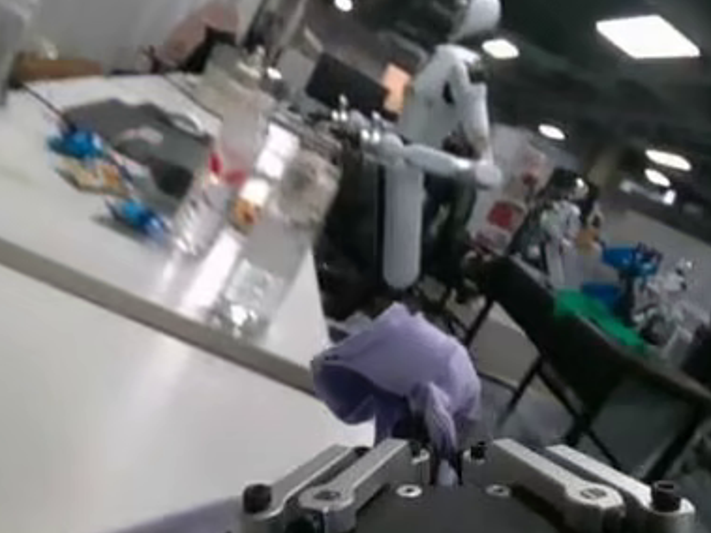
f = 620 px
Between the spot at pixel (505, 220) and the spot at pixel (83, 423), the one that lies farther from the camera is the spot at pixel (505, 220).
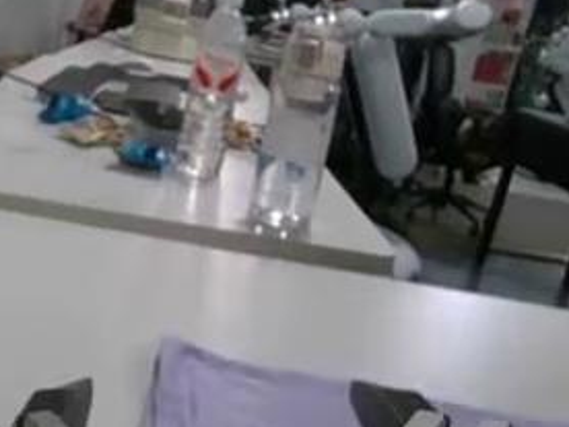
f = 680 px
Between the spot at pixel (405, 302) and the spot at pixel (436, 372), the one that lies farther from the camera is the spot at pixel (405, 302).
